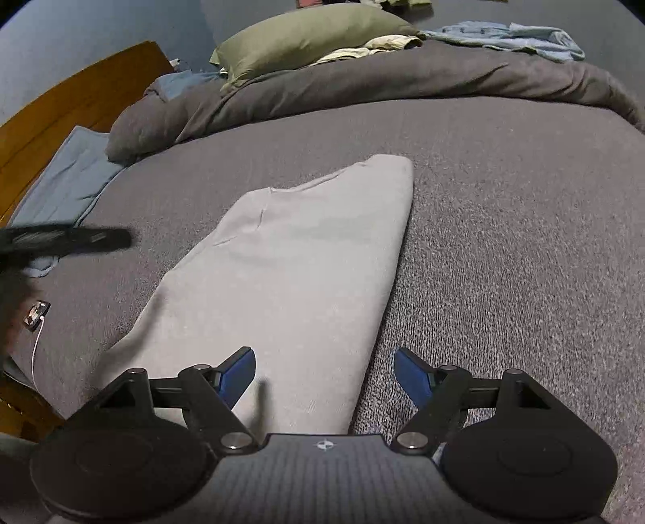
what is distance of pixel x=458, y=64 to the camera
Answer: Around 51.9 centimetres
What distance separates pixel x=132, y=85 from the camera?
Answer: Around 123.7 centimetres
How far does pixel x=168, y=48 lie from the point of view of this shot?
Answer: Around 150.2 centimetres
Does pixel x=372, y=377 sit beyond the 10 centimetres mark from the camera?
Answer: Yes
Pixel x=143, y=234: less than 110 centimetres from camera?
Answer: Yes
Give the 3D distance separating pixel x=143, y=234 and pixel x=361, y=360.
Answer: Around 49.3 centimetres
